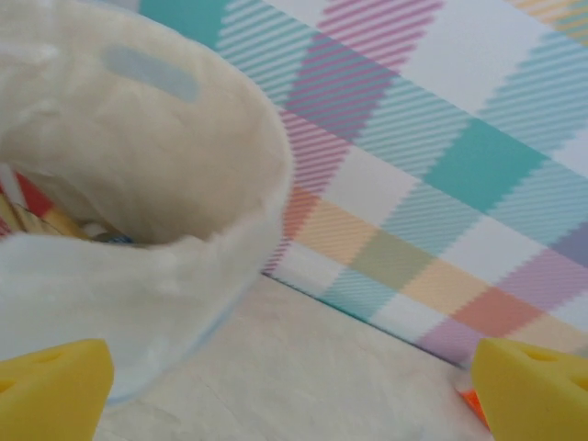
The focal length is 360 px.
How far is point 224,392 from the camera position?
42.3cm

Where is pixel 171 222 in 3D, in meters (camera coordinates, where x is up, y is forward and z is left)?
(-0.001, 0.424, 0.138)

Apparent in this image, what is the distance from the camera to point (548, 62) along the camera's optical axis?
308mm

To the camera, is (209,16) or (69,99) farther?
(209,16)

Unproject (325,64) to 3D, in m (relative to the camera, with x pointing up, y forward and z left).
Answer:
(0.155, 0.356, -0.037)

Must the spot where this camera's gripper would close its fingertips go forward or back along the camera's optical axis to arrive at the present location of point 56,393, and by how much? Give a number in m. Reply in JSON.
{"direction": "back", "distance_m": 0.020}

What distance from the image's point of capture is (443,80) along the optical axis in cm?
33.8

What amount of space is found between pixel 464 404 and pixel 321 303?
0.263 metres

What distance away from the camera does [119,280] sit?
0.146 metres

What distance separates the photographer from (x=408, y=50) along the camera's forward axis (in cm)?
32.9

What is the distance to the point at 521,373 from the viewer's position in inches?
2.95

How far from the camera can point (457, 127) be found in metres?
0.362

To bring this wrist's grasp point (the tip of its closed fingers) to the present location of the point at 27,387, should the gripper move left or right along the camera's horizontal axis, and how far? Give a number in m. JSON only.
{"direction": "left", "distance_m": 0.049}

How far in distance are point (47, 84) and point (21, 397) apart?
33.5 centimetres

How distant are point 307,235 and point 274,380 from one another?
19.4 cm

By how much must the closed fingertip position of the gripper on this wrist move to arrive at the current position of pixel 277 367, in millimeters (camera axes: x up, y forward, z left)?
(-154, 376, 16)

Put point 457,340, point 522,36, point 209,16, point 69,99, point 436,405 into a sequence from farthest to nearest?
point 457,340 > point 436,405 > point 209,16 > point 69,99 > point 522,36

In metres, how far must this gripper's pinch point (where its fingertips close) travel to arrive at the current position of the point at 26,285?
0.106

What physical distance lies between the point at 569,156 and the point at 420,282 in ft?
0.772

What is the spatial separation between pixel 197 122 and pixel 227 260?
204 millimetres

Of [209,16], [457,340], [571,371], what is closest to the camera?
[571,371]

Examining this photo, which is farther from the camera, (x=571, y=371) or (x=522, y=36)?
(x=522, y=36)

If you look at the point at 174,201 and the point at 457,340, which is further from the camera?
the point at 457,340

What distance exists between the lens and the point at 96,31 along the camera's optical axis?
0.302 m

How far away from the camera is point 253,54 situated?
1.203ft

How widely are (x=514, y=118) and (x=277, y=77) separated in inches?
9.29

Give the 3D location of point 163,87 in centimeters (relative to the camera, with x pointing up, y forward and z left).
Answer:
(12.6, 33.8, 11.7)
